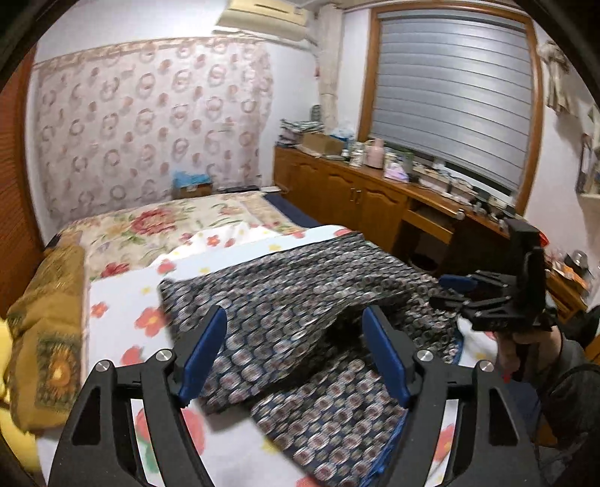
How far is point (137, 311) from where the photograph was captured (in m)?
0.257

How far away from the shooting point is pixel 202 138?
5.750 feet

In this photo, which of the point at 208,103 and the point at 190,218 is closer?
the point at 190,218

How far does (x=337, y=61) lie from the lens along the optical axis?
65.16 inches

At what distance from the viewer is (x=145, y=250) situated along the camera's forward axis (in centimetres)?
82.2

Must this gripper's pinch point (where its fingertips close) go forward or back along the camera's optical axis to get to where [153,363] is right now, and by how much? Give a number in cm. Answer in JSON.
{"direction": "back", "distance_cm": 6.6}

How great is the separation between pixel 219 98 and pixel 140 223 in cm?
134.9

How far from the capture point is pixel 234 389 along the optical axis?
18.8 cm

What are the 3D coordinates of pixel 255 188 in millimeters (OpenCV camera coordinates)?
(-372, -615, 2191)

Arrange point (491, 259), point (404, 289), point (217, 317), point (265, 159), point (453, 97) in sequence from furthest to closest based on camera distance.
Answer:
point (265, 159) → point (453, 97) → point (491, 259) → point (404, 289) → point (217, 317)

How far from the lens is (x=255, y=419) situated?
0.174m

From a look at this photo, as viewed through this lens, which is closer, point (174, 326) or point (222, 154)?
point (174, 326)

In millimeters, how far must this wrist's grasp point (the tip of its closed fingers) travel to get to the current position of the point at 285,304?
182

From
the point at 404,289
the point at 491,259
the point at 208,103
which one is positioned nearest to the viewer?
the point at 404,289

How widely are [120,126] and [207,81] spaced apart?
2.715 feet

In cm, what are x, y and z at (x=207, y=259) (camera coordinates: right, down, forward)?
(-14.9, 1.5, 38.3)

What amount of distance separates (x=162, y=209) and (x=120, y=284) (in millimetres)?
1047

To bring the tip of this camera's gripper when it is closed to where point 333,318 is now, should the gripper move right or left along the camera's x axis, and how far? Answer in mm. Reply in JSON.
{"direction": "right", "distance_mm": 48}

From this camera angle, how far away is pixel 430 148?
1.367m

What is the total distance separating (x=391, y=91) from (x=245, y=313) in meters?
2.016

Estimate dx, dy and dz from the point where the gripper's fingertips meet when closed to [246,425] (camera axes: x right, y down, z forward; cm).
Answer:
(-4.3, 12.8, 3.8)

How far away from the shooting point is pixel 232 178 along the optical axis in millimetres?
2105

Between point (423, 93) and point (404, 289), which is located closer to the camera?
point (404, 289)

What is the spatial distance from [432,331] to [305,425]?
0.687ft

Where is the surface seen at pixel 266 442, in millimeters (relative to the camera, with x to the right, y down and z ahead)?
(-24, 174, 155)

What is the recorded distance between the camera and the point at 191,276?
339 mm

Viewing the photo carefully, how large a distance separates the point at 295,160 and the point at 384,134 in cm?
84.4
